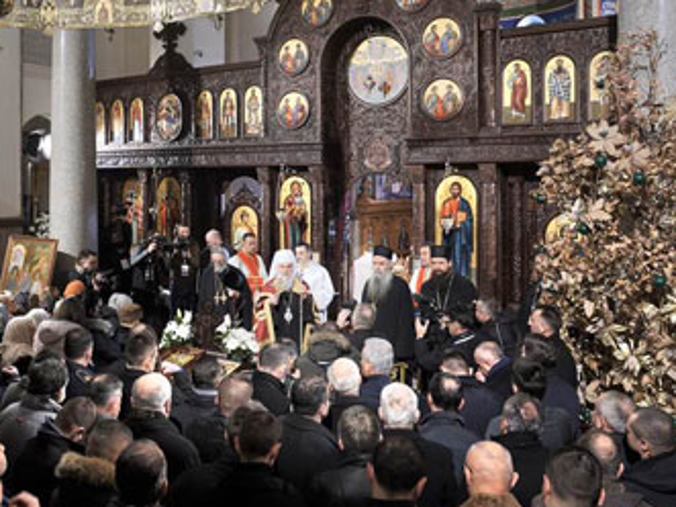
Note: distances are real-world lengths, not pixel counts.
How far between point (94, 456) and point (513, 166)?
317 inches

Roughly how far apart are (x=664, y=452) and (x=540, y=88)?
6.86 meters

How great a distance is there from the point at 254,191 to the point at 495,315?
6183mm

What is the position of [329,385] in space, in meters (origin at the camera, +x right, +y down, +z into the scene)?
(-0.06, 0.78, 4.70)

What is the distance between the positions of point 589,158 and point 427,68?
5132 mm

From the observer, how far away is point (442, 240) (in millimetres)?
10793

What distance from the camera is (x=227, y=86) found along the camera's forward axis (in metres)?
12.7

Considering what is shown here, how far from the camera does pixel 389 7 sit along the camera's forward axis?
1077 cm

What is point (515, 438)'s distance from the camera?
3.78m

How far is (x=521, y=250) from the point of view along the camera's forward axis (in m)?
10.4

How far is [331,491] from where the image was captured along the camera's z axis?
11.2 feet

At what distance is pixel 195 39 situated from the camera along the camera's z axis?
56.7 ft

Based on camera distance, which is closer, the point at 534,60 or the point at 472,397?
the point at 472,397

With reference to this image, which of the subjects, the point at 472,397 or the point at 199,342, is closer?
the point at 472,397

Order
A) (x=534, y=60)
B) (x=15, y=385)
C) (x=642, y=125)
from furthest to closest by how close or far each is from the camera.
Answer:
(x=534, y=60) > (x=642, y=125) > (x=15, y=385)

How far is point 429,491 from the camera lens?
12.2ft

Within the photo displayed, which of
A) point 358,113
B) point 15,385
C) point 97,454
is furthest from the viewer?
point 358,113

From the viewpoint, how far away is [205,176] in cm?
1359

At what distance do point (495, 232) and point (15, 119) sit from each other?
10248 mm

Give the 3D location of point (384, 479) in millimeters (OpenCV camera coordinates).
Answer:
(159, 803, 2871)

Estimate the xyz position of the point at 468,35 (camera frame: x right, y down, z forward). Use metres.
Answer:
(1.73, -2.92, 10.15)

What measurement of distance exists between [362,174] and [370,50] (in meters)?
1.91

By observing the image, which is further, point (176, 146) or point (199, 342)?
point (176, 146)
